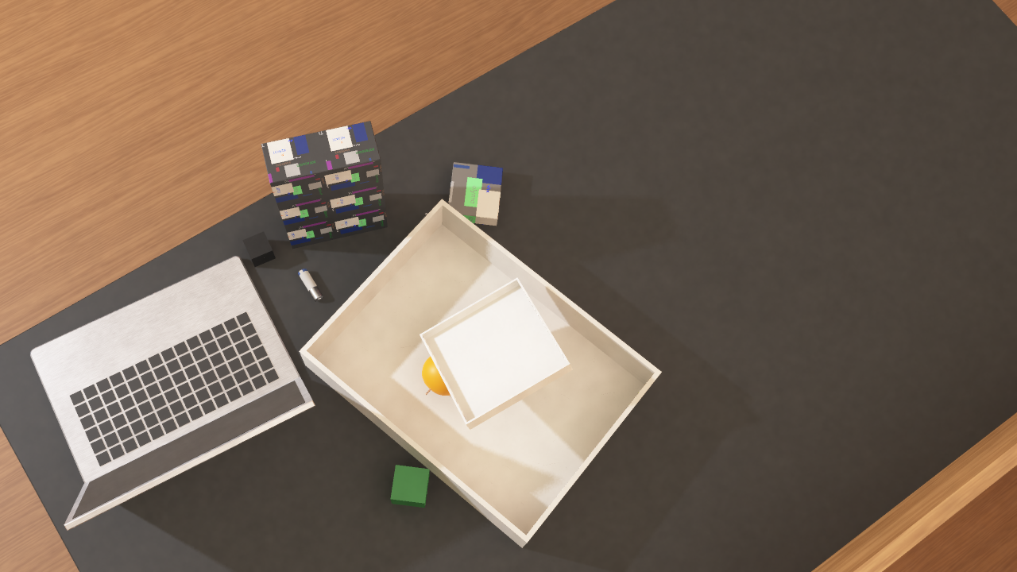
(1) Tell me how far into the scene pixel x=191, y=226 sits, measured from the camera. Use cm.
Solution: 225 cm
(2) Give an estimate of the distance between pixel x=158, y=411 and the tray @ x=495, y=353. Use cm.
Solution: 47 cm
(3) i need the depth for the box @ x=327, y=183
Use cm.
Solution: 136 cm
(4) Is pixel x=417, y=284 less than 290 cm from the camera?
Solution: Yes
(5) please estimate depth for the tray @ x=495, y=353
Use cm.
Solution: 140 cm
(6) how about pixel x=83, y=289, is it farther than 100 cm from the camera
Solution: Yes
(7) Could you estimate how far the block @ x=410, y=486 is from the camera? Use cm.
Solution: 138 cm
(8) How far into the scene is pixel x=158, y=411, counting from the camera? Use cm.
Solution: 142 cm
